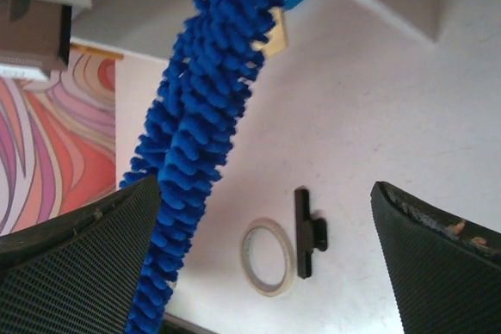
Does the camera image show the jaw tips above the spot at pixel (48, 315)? Yes.
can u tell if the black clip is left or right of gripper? Right, that's it.
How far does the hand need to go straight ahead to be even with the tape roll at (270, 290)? Around 52 millimeters forward.
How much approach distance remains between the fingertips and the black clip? 86 millimeters more.
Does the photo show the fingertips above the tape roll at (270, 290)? Yes.
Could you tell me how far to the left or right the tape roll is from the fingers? 4 millimeters to the right to line up with the tape roll.
